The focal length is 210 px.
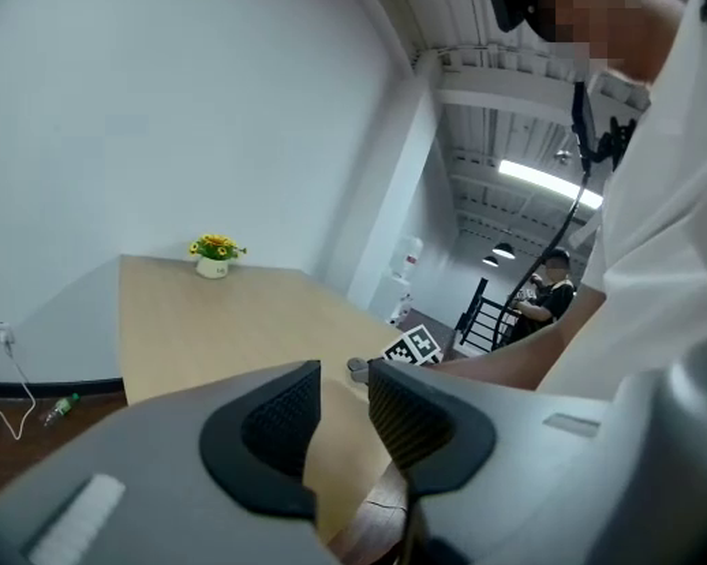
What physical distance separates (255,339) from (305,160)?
96.8 centimetres

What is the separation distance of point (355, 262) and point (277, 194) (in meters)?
0.75

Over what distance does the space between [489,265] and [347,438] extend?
17.011 feet

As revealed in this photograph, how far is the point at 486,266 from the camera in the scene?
4394 millimetres

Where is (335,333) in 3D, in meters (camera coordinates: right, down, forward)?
(-0.068, 0.191, 0.755)

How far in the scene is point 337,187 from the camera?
132.1 centimetres

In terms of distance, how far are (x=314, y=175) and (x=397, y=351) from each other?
1.10 meters

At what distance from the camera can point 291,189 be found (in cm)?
103.8

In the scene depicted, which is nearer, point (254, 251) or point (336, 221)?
point (254, 251)

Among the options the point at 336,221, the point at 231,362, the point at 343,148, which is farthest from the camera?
the point at 336,221

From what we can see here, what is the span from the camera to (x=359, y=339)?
789mm

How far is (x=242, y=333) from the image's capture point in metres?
0.52

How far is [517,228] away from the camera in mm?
3721

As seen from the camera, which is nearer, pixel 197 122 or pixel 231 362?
pixel 231 362

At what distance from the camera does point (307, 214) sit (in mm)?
1217

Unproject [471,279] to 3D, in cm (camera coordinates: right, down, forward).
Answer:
(281.5, -5.0, 455.5)

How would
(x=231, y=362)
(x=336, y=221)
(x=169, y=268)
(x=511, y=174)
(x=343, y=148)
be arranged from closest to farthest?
(x=231, y=362), (x=169, y=268), (x=343, y=148), (x=336, y=221), (x=511, y=174)

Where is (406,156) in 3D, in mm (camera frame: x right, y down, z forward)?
(412, -963, 1389)

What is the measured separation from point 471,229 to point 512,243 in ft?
3.36

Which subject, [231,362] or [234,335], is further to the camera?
[234,335]

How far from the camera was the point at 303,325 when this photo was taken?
716 millimetres

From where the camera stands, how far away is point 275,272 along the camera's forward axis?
112.7 centimetres

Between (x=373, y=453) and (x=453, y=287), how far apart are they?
16.480 ft
